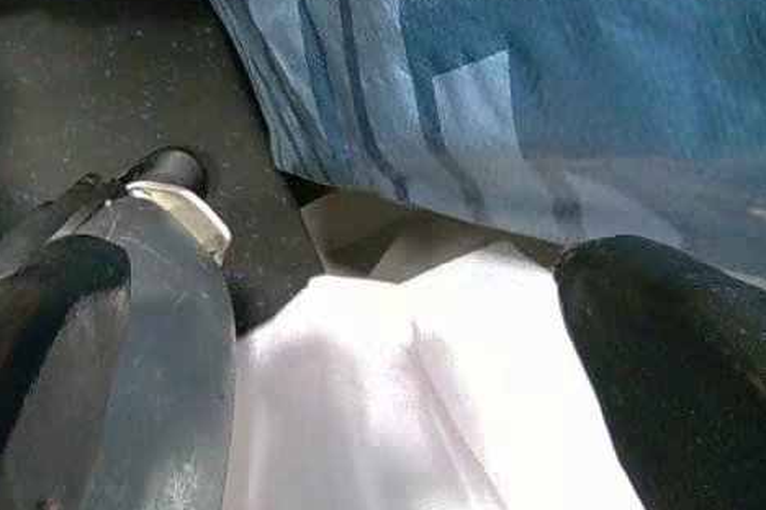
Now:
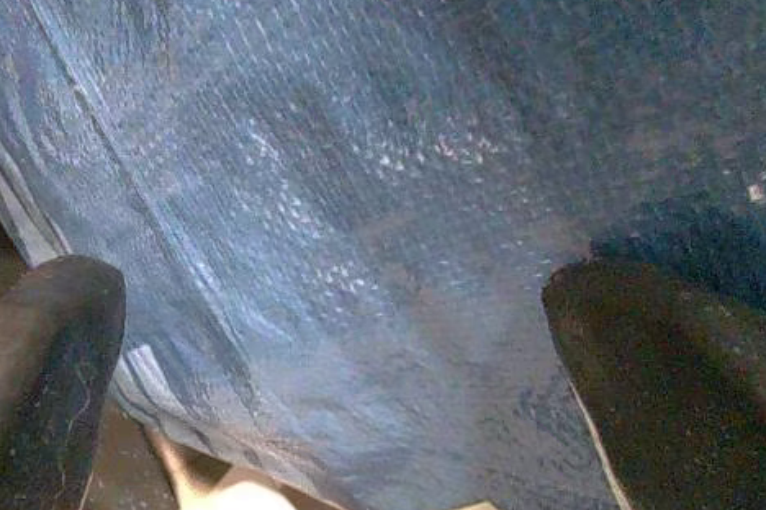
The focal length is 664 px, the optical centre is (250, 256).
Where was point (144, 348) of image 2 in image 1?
[481, 63]
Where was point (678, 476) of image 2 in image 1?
on the gripper
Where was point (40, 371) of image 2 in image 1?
on the gripper
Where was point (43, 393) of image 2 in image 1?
on the gripper
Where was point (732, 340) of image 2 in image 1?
on the gripper
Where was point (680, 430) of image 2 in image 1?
on the gripper
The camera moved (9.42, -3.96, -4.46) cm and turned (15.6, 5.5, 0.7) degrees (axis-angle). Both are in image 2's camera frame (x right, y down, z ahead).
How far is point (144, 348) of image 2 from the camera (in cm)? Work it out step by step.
Same point in image 1: (481, 63)
Lens distortion: small
With the camera's turn undone = (481, 63) rotated by (-15.6, -5.5, -0.7) degrees = (403, 249)
Disparity in x = 403 - 144 = 259 px
Pixels from centre = 403 - 250 = 153 px
Depth = (focal length * move right - pixels from centre * move ahead) / disparity = (664 * 9.42 - 153 * (-4.46)) / 259 = (6254.88 - (-682.38)) / 259 = 6937.26 / 259 = 26.8 cm
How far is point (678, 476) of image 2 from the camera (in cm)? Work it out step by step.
Same point in image 1: it moves with the camera, so can't triangulate
Estimated depth: about 7.4 cm
